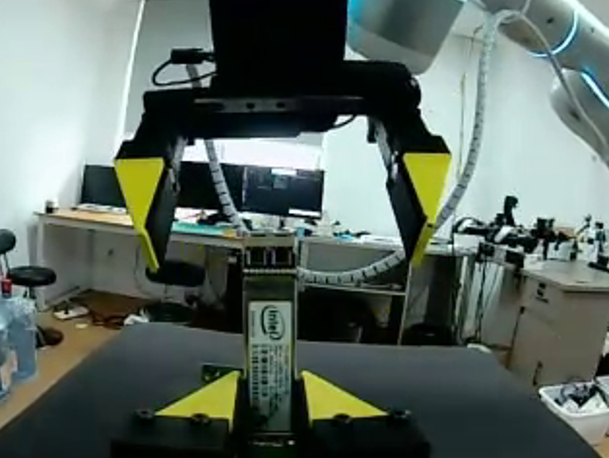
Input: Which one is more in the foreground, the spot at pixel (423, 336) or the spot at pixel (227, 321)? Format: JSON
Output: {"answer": "spot at pixel (423, 336)"}
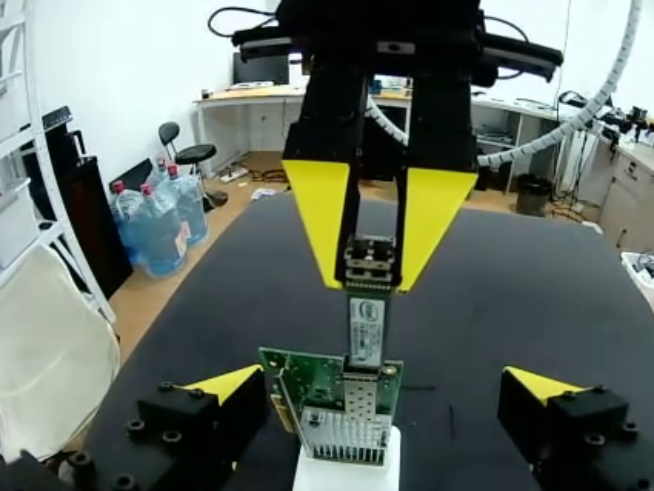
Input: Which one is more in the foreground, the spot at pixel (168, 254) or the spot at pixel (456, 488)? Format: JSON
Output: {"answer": "spot at pixel (456, 488)"}
